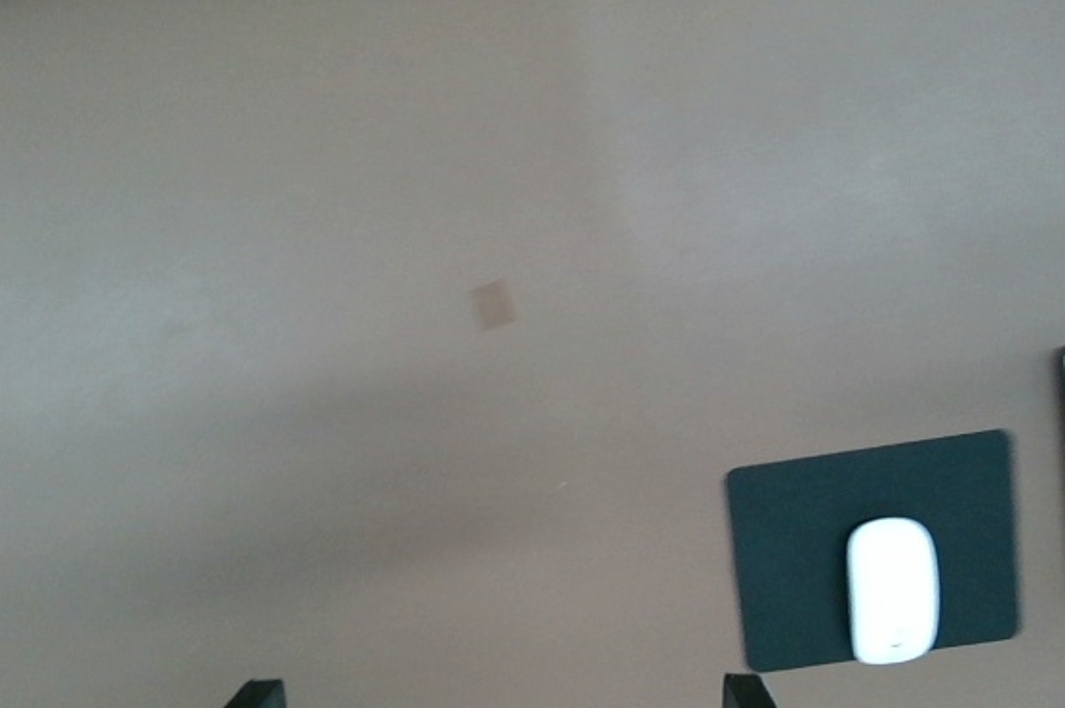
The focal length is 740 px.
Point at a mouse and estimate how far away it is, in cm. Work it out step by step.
Pixel: (888, 554)
Edge pixels: (848, 592), (938, 587)
Apparent span = √((938 − 848)² + (592 − 587)²) = 90 px
True span ≈ 6.4 cm
Distance = focal length × true span ÷ apparent span = 740 × 6.4 ÷ 90 = 52.6 cm
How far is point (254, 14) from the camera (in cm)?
47.3
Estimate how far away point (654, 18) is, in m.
0.47
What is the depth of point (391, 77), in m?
0.48
